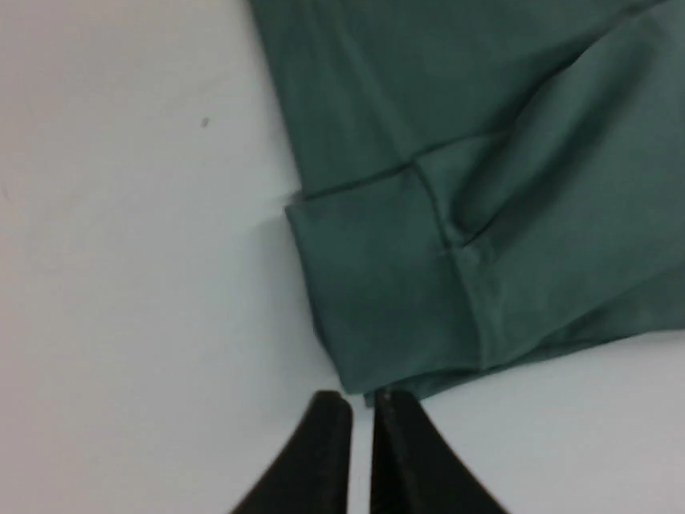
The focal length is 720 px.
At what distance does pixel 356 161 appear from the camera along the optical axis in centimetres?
28.4

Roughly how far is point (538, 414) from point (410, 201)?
0.097 metres

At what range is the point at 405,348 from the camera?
27.9 cm

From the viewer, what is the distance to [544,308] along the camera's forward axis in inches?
11.07

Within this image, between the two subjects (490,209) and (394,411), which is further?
(490,209)

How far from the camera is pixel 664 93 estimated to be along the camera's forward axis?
28.4 cm

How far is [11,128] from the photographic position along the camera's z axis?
0.285 m

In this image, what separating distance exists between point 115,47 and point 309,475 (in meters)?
0.243

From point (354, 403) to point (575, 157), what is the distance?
12.9cm

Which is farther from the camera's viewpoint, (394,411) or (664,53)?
(664,53)

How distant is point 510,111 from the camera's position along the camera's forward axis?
11.24 inches

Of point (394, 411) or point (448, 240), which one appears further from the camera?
point (448, 240)

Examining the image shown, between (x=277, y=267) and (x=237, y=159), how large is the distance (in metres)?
0.045

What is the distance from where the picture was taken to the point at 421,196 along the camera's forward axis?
0.280m

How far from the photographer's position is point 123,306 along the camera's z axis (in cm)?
28.4

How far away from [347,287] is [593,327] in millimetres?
97

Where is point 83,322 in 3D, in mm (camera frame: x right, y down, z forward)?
(-101, 26, 284)

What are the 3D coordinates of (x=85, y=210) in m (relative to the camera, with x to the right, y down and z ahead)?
(-0.100, -0.018, 0.284)

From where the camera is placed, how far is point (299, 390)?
0.283 m

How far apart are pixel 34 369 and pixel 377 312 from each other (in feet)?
0.443

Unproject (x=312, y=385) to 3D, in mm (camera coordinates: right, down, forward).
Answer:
(-12, 50, 283)
